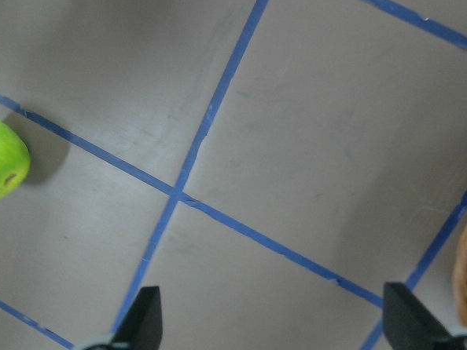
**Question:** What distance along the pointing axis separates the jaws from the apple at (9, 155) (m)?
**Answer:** 0.203 meters

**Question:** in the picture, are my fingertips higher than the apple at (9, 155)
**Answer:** no

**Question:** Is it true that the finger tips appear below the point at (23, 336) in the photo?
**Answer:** no

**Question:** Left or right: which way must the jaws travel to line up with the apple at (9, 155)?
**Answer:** left

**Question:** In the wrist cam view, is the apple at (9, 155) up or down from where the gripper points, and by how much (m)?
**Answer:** 0.041 meters up

